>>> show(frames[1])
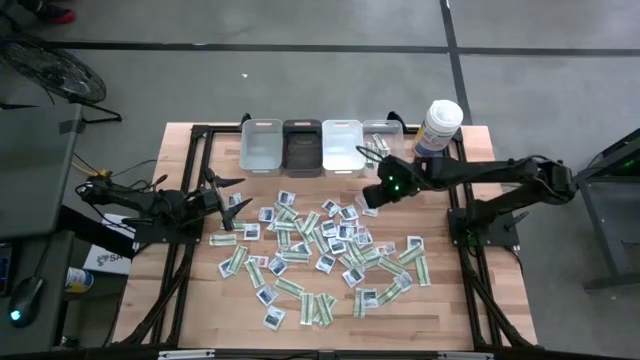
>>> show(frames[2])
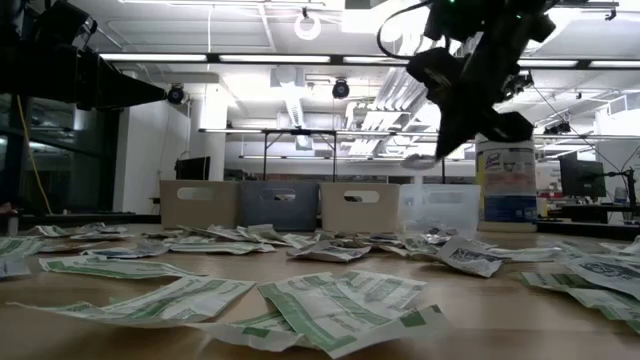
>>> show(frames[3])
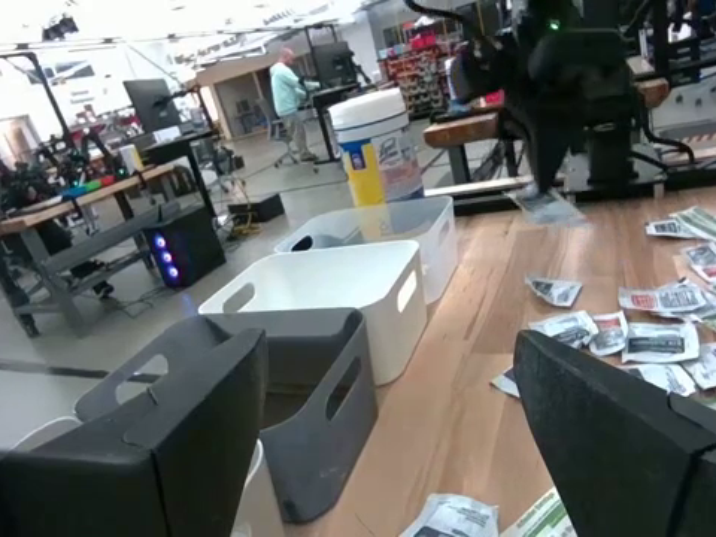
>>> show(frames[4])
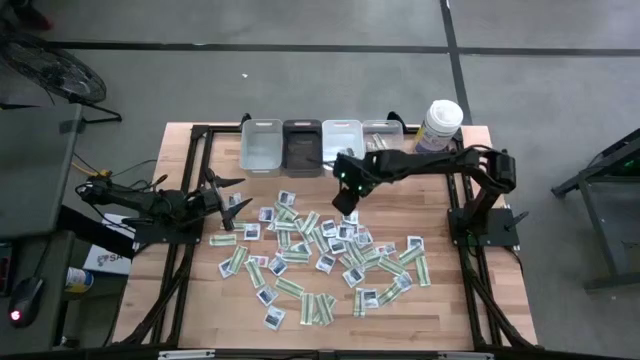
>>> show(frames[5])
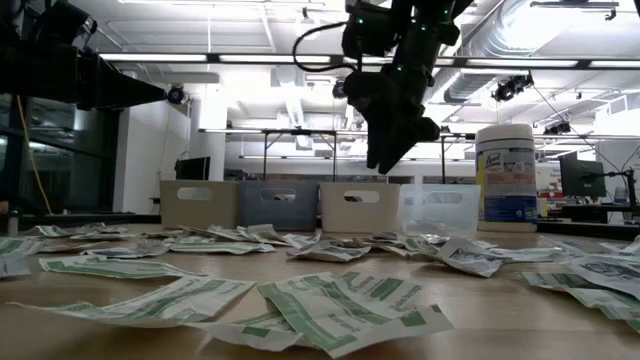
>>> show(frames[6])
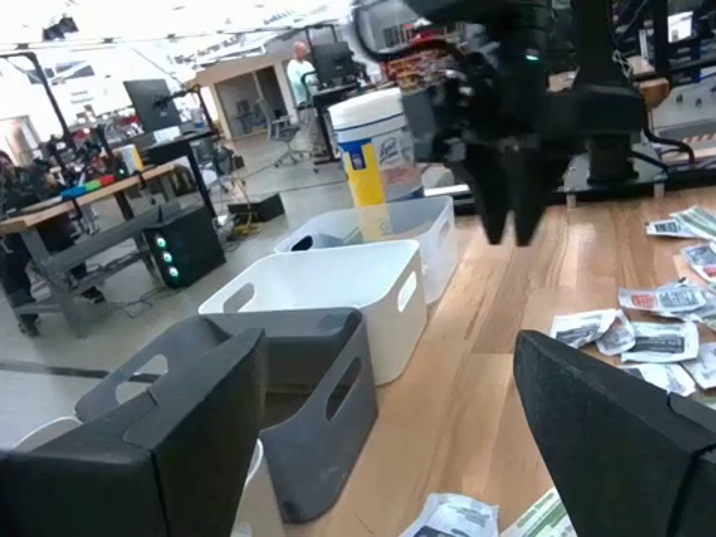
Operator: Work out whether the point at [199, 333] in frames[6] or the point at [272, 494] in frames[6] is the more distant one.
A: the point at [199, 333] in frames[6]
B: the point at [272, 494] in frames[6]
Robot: A
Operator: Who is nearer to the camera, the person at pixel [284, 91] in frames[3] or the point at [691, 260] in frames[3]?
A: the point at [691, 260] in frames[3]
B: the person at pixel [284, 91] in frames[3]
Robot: A
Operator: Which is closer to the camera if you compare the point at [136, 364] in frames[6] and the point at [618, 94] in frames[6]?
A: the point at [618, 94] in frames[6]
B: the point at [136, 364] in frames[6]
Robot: A
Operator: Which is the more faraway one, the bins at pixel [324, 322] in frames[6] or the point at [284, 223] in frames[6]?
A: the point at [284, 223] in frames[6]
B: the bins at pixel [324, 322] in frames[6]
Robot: A
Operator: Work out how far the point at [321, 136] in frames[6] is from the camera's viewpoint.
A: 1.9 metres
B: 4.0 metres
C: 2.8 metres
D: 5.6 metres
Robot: D
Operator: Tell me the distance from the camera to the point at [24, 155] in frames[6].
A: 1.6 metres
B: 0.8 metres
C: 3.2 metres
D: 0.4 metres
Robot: C
